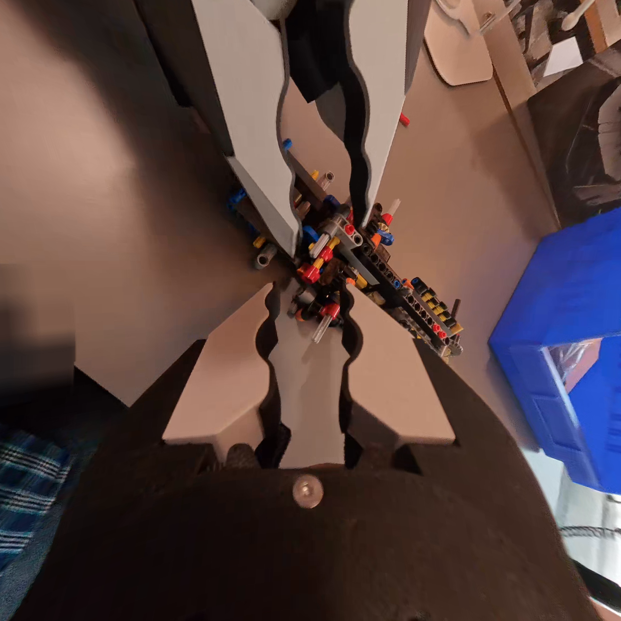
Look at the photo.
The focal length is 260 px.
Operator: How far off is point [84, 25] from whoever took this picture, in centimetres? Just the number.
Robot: 12.3
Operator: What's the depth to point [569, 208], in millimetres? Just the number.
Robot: 451
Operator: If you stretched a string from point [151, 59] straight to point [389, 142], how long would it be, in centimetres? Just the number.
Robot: 13.2
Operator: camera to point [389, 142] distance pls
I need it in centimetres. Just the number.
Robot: 12.4
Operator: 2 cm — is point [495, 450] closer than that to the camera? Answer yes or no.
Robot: no
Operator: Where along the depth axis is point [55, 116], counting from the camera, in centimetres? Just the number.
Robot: 11.4
